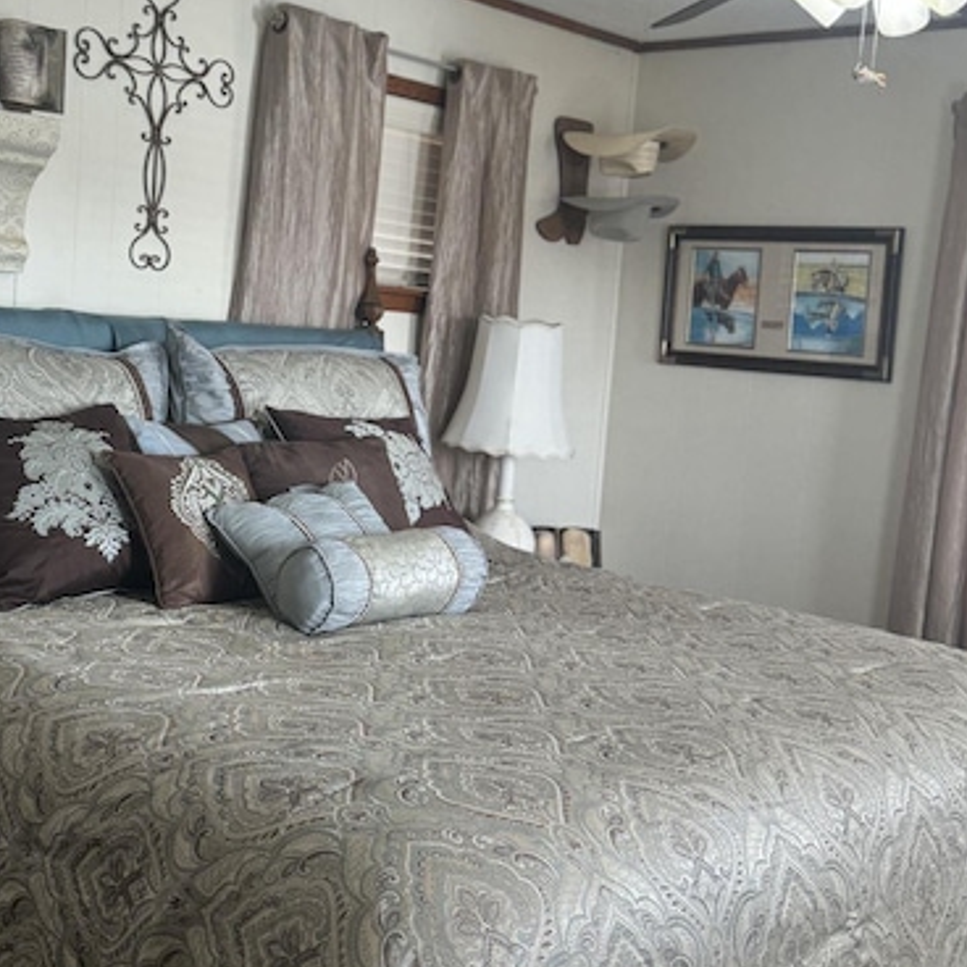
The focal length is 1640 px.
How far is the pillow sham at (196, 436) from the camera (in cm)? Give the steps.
Endpoints: (134, 436), (262, 436)
Actual span ≈ 27.8 cm
Apparent span = 262 − 134 = 128 px
Distance from the camera = focal length × actual span / apparent span = 1640 × 27.8 / 128 = 356.2 cm
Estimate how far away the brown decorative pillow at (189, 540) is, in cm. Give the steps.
Endpoints: (180, 456), (180, 608)
Actual span ≈ 29.5 cm
Apparent span = 608 − 456 = 152 px
Distance from the camera = focal length × actual span / apparent span = 1640 × 29.5 / 152 = 318.3 cm
